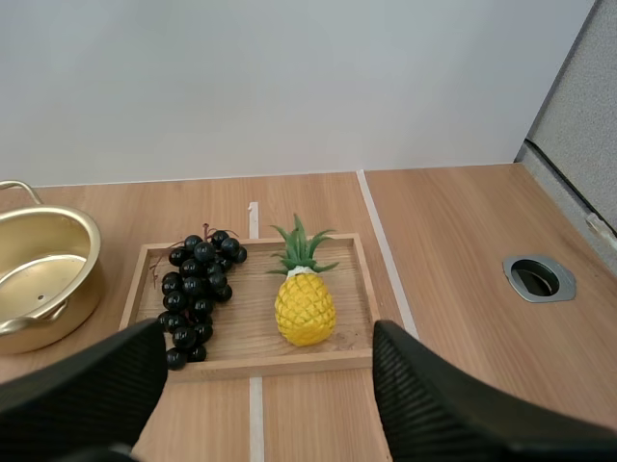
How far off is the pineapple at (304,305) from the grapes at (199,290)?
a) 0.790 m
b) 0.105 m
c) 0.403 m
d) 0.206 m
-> b)
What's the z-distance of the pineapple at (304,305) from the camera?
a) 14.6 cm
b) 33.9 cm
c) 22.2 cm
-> b)
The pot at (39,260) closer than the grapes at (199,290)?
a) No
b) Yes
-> a)
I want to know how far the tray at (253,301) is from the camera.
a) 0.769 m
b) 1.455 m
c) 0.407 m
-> c)
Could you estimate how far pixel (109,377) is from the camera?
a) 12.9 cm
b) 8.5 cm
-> b)
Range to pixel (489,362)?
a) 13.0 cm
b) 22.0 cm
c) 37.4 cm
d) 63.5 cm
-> c)
